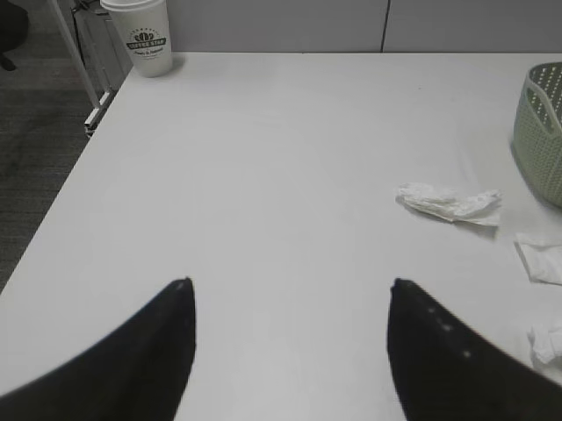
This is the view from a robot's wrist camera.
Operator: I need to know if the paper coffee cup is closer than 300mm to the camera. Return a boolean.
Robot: False
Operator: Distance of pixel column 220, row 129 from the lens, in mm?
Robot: 569mm.
